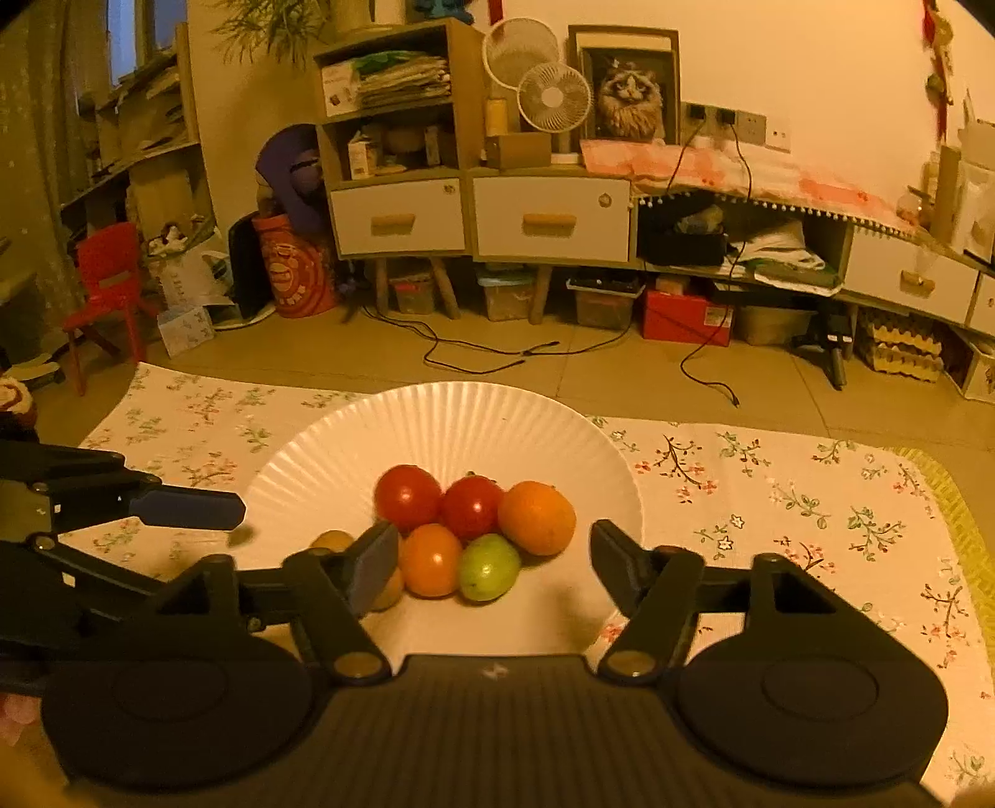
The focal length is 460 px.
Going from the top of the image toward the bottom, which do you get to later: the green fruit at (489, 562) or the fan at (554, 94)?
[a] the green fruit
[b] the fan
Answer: [a]
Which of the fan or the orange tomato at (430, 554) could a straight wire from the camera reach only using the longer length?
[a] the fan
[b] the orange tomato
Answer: [a]
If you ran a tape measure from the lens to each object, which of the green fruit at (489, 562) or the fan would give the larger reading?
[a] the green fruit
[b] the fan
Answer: [b]
